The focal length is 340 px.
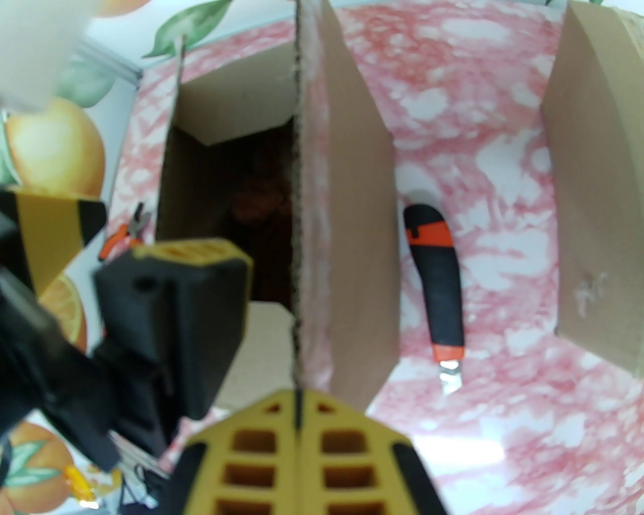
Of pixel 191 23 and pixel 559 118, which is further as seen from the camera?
pixel 191 23

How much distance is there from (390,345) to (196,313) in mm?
202

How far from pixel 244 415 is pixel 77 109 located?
659 millimetres

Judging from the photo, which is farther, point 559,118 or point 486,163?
point 486,163

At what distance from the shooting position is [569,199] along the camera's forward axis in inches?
8.05

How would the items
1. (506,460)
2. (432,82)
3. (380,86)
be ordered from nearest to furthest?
(506,460), (432,82), (380,86)

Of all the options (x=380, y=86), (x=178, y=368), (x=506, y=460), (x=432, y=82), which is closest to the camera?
(x=178, y=368)

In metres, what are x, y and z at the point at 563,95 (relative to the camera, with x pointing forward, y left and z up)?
(0.180, -0.210, 0.118)

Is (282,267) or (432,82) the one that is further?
(432,82)

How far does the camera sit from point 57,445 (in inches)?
16.99

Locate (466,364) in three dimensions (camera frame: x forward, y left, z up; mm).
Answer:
(264, -150, -112)

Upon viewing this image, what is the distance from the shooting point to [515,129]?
26.6 cm

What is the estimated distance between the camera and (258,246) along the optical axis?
27.0cm

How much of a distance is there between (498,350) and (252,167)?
0.891 feet

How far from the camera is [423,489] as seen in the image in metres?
0.04

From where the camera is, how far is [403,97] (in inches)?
12.64

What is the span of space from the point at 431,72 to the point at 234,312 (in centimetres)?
33.4

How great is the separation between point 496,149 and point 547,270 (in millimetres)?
126

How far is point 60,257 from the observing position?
0.444 ft

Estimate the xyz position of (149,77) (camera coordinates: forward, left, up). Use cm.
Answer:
(52.9, 29.2, 31.5)

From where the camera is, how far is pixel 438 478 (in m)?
0.25

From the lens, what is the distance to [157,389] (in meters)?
0.07

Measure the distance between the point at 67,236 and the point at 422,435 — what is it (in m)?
0.33
